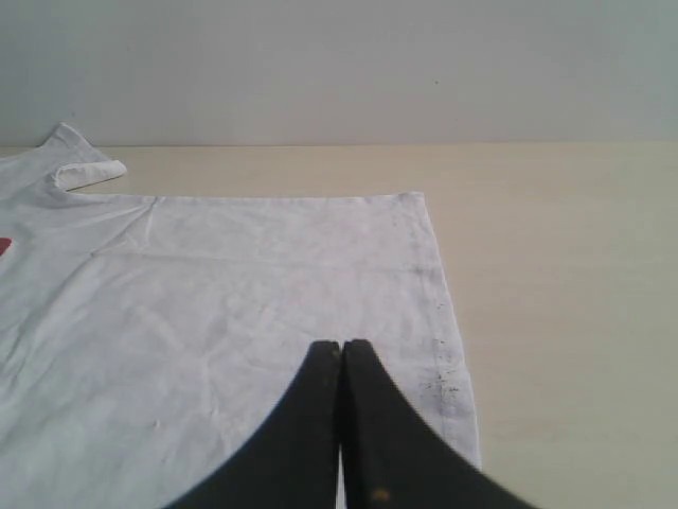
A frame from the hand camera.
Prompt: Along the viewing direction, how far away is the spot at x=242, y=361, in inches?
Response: 14.1

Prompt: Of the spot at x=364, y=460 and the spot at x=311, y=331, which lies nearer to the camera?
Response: spot at x=364, y=460

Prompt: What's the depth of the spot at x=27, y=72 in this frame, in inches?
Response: 24.2

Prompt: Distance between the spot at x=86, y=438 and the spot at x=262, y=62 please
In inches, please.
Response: 16.9

